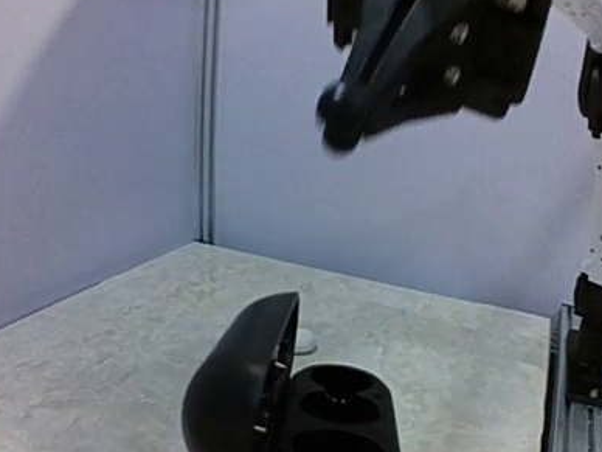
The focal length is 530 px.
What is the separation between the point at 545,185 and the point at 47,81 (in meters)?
0.798

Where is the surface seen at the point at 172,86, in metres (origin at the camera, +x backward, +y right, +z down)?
(-0.971, -0.246, -0.268)

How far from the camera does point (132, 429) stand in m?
0.495

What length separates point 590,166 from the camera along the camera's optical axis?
76.2 cm

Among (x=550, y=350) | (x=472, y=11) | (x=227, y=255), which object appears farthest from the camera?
(x=227, y=255)

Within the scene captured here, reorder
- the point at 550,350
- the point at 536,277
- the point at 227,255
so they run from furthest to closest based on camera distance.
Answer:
the point at 227,255
the point at 536,277
the point at 550,350

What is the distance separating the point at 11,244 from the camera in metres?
0.695

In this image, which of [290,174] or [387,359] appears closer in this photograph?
[387,359]

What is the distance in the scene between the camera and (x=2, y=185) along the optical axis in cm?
66.6

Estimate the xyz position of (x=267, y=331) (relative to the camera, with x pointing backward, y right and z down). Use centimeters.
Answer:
(-10.6, -0.7, 2.1)

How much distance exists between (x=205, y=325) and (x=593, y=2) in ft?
2.020

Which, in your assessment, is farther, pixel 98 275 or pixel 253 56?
pixel 253 56

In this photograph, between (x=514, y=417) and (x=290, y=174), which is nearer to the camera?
(x=514, y=417)

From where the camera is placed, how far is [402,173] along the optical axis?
917mm

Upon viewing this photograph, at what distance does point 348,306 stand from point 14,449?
1.729ft

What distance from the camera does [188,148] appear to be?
3.444ft

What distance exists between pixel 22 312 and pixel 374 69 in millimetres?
739

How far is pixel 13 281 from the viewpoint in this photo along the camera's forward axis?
703mm

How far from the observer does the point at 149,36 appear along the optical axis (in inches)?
34.79

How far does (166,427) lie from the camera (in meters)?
0.502

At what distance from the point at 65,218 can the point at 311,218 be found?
46.0 centimetres

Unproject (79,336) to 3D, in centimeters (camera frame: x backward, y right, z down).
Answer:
(-66.8, -30.3, 14.7)

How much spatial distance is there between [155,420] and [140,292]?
336 millimetres
